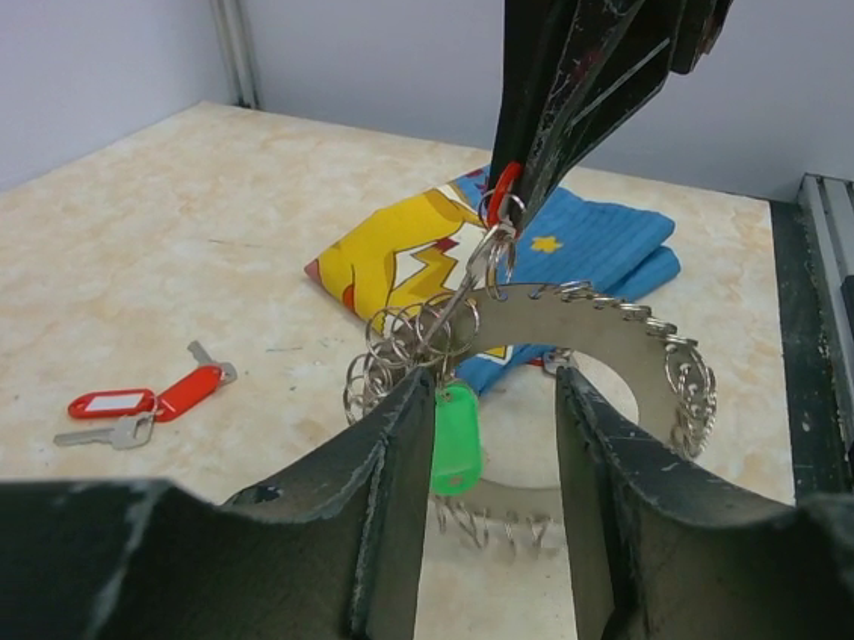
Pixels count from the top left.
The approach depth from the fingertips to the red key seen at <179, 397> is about 10.6 centimeters.
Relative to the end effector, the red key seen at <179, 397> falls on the left.
